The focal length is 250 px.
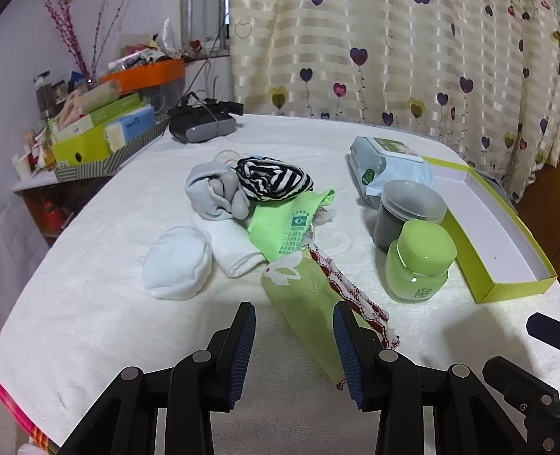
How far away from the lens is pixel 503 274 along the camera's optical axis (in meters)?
0.204

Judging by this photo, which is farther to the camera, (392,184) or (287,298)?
(392,184)

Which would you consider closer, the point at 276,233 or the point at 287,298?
the point at 287,298

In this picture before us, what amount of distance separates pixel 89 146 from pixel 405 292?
635 millimetres

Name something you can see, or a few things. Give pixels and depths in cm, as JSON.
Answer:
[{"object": "white sock", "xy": [233, 249], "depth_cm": 21.3}, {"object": "grey sock", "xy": [217, 196], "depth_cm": 21.3}, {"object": "black-and-white striped cloth", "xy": [273, 176], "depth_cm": 23.6}, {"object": "red-and-white patterned cloth", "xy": [350, 289], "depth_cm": 15.7}, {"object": "green printed bag", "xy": [289, 229], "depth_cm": 23.0}, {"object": "green sock", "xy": [309, 313], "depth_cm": 15.9}]

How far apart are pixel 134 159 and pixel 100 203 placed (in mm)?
159

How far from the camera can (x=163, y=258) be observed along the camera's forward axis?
7.07 inches

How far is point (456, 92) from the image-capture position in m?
0.633

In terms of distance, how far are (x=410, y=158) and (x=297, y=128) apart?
0.323 meters

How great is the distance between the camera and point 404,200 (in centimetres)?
21.6

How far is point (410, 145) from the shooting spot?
19.87 inches

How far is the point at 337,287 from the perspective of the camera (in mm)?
157

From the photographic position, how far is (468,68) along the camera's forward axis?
0.554m

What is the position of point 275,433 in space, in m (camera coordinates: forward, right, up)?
(0.116, -0.005, -0.128)

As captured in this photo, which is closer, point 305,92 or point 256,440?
point 256,440

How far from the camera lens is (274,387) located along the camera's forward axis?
142 mm

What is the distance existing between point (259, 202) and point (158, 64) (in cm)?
68.1

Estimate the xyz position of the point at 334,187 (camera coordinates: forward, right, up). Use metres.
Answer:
(0.338, 0.076, 0.057)
